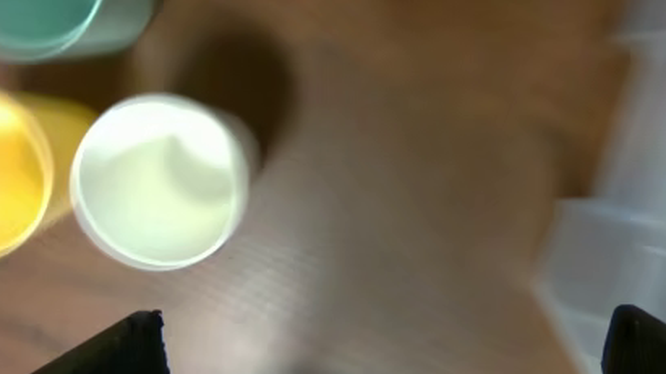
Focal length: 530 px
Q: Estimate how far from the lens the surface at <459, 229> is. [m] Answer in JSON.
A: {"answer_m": 0.328}
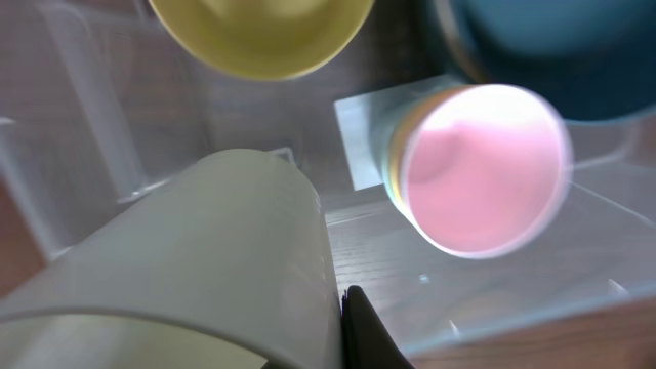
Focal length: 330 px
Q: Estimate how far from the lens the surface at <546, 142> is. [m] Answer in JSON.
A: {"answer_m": 0.148}
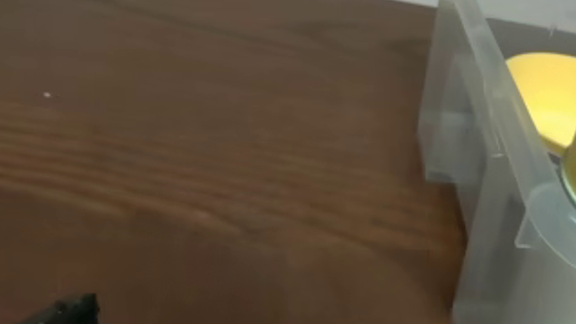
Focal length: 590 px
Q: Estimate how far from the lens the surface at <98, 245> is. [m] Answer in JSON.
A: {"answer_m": 0.319}
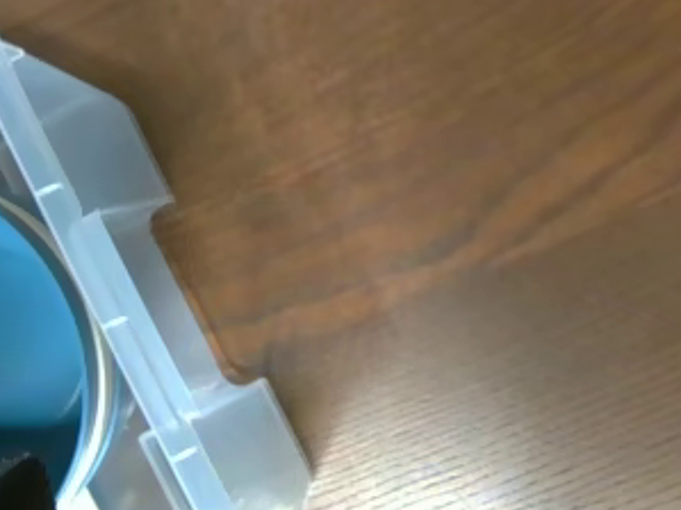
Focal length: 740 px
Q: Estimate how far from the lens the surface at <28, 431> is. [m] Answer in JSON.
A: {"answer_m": 0.381}
